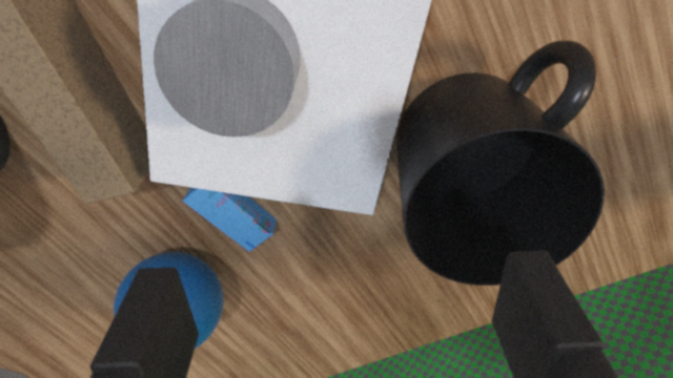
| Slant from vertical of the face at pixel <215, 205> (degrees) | 90 |
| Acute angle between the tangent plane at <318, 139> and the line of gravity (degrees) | 90 |
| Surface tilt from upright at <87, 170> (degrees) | 90 |
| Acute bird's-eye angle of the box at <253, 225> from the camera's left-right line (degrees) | 48 |
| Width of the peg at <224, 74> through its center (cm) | 5.4 |
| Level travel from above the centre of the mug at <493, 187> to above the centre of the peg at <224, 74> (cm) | 12.8 |
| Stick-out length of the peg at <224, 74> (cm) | 2.5 |
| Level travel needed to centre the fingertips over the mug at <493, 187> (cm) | 7.7 |
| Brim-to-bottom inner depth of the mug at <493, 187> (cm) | 6.8 |
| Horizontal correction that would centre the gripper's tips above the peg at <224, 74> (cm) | 5.1 |
